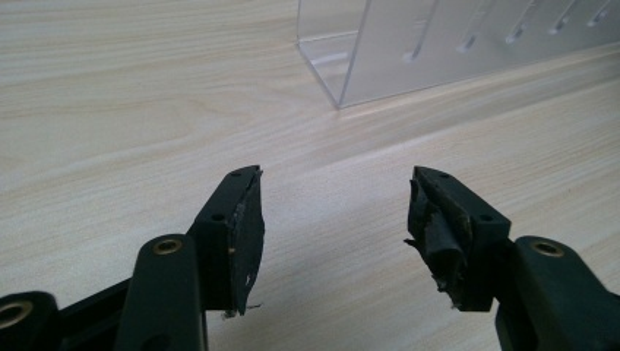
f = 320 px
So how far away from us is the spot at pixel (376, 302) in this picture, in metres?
0.135 m.
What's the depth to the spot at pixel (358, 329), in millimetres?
128 mm.
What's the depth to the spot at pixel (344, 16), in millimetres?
210 mm.
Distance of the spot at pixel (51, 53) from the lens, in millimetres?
190 mm.
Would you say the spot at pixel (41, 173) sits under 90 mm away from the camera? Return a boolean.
False
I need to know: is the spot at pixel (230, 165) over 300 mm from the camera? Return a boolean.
False
